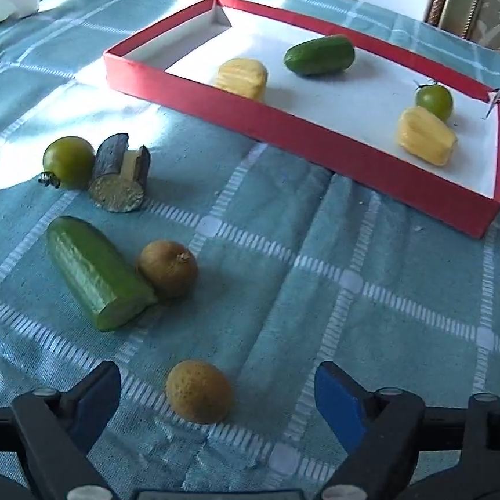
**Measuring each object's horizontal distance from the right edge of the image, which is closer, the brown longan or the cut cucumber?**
The brown longan.

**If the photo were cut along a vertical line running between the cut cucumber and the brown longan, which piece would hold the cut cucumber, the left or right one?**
Left.

